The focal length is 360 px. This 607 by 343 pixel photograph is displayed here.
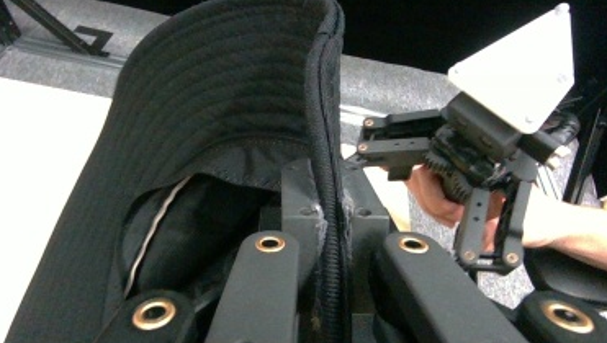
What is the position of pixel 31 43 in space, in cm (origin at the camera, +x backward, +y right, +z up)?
(-131.5, -105.6, 49.9)

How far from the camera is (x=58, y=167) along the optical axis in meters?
0.326

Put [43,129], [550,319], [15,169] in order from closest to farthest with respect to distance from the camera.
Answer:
[550,319] < [15,169] < [43,129]

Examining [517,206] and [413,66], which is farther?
[413,66]

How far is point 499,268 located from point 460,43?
1.241 m

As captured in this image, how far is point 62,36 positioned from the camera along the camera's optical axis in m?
1.251

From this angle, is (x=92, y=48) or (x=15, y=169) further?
(x=92, y=48)

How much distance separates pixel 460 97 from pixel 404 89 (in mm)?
1175

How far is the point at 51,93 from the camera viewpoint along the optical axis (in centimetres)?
37.6

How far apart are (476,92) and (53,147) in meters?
0.370

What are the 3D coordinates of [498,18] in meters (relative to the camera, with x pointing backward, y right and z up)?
(-1.149, 0.622, 0.491)

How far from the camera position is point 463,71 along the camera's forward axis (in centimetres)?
20.1

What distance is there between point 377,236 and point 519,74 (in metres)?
0.162

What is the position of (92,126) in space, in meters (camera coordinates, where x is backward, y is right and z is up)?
(-0.361, -0.222, 0.047)

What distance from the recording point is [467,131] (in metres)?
0.224

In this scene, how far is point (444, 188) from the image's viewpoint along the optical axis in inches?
10.68

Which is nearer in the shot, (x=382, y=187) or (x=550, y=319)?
(x=550, y=319)

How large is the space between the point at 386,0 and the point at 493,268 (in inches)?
44.00

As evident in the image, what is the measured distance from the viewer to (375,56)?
4.372 ft

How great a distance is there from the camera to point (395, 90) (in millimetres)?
1318

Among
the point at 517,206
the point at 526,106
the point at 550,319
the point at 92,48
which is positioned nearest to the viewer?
the point at 550,319

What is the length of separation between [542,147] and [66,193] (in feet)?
1.214

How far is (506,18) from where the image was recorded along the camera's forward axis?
114.5 cm
